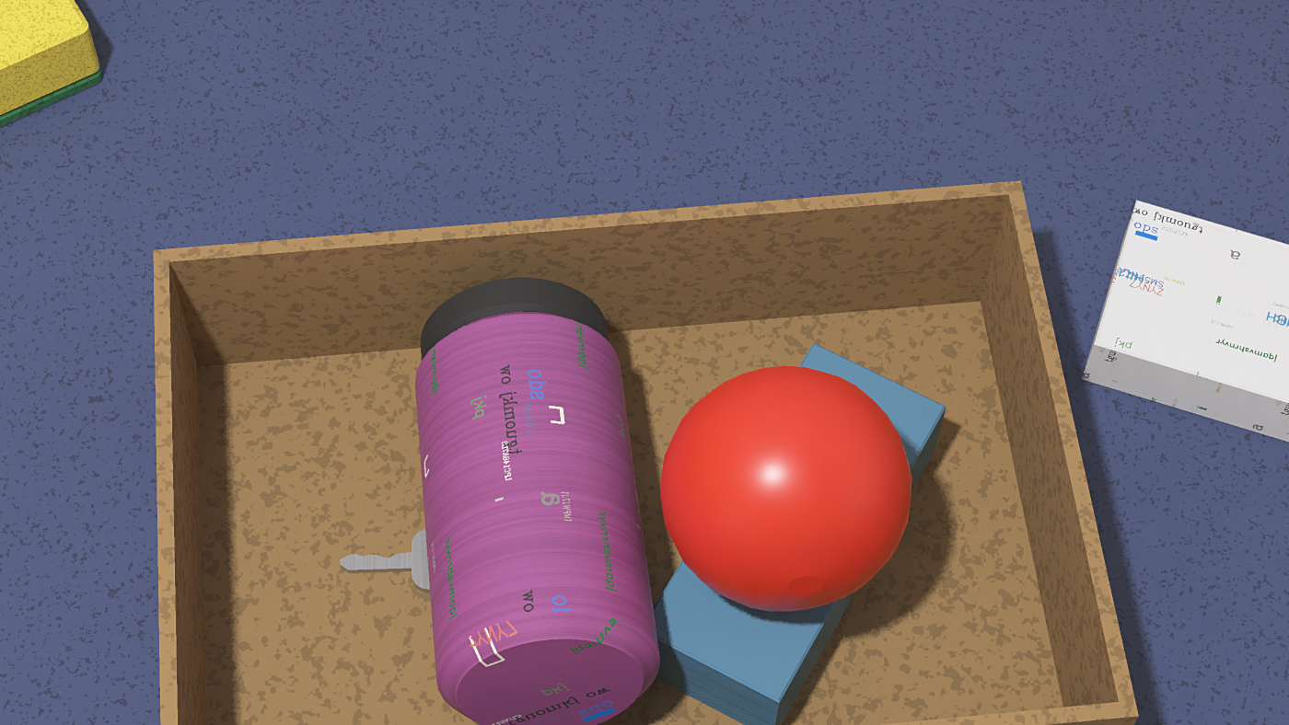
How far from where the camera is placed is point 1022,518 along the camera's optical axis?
890 mm

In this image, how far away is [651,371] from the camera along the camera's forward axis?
0.916 m

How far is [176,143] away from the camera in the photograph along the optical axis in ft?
3.166

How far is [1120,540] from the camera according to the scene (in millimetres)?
889

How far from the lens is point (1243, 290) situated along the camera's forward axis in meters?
0.910

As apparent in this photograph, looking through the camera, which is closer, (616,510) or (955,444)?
(616,510)

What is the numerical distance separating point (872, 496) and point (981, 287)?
0.171 meters

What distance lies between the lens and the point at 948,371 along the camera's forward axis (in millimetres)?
919

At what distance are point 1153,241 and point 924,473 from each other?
0.123 meters

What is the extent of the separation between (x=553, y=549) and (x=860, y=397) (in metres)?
0.108

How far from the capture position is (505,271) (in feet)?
2.885

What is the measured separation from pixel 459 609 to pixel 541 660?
0.099 feet

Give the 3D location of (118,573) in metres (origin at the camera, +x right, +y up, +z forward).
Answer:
(-0.184, -0.074, 0.875)

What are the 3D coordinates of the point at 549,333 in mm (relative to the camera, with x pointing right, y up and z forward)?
(-32, 10, 841)

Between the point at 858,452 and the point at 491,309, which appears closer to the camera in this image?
the point at 858,452

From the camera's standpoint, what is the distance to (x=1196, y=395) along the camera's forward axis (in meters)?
0.904

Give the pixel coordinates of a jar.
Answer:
(531,510)
